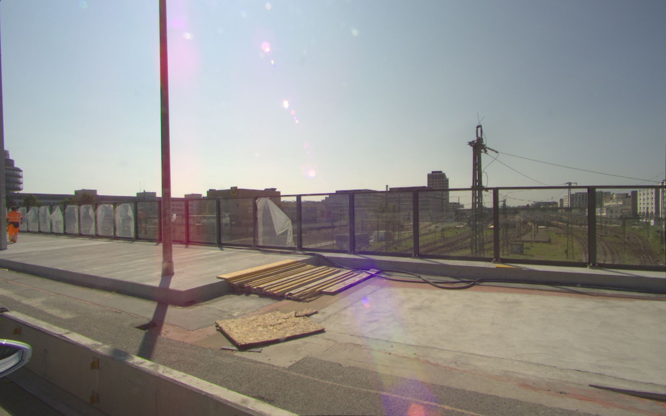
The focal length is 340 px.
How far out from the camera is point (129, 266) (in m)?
8.95

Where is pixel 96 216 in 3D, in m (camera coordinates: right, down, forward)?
(-13.01, 0.12, 18.72)

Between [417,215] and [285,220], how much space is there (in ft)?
15.3

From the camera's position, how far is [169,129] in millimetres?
7804

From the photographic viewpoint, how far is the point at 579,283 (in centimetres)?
726

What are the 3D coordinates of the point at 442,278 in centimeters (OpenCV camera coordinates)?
(257, 146, 806)

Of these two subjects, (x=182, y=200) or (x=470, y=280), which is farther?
(x=182, y=200)

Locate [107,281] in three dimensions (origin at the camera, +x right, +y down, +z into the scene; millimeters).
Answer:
(-5034, 1443, 7594)

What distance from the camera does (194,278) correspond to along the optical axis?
733 cm

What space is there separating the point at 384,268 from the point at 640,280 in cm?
535

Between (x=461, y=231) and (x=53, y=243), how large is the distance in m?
17.0

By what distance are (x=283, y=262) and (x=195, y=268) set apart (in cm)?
216

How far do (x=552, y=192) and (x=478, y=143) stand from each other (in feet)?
37.4

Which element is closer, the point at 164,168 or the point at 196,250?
the point at 164,168

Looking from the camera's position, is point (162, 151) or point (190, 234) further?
point (190, 234)

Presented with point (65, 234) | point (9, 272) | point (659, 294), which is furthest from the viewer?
point (65, 234)

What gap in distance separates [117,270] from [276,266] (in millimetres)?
3933

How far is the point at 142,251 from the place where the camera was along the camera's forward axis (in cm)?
1182

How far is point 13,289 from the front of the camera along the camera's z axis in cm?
719

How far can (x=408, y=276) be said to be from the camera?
8.31 meters

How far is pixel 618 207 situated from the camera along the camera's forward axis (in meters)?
7.64

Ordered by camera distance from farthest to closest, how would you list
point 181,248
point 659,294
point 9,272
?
point 181,248
point 9,272
point 659,294

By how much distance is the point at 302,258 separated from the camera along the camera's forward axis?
31.7 feet
